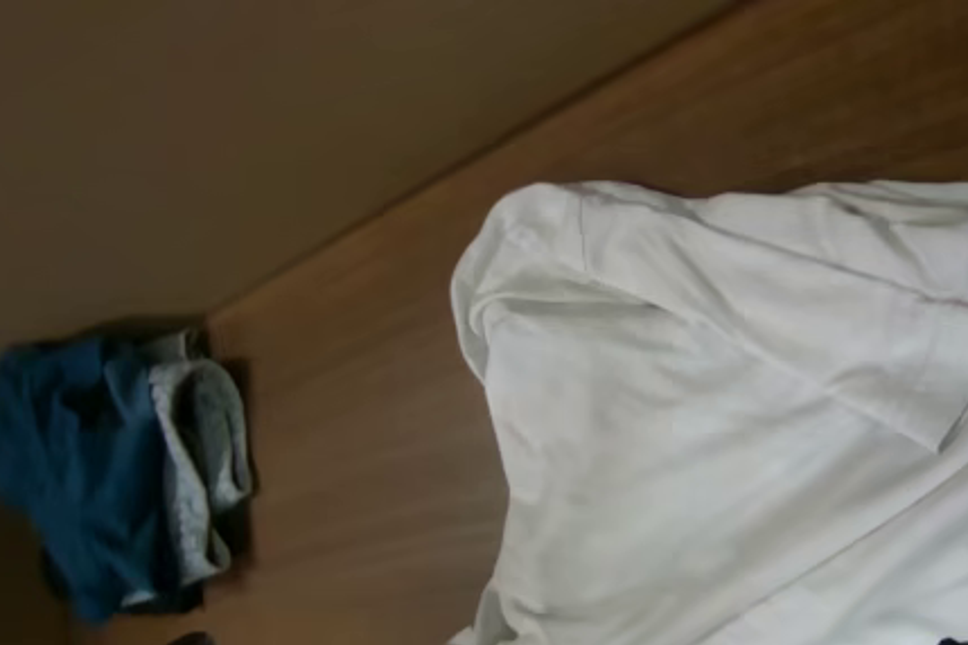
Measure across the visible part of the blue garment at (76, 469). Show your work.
Real size: about 25.6 cm
Endpoints: (61, 347), (95, 620)
Size in pixels = sqrt((95 - 61)^2 + (620 - 347)^2) = 275 px
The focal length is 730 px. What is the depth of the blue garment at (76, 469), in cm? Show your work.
Distance from the camera = focal length * real size / size in pixels = 730 * 25.6 / 275 = 68.0 cm
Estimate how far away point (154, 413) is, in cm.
61.4
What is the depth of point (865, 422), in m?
0.306
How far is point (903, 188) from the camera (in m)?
0.309
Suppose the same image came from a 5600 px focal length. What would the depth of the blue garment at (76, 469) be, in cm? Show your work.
Distance from the camera = focal length * real size / size in pixels = 5600 * 25.6 / 275 = 521.3 cm
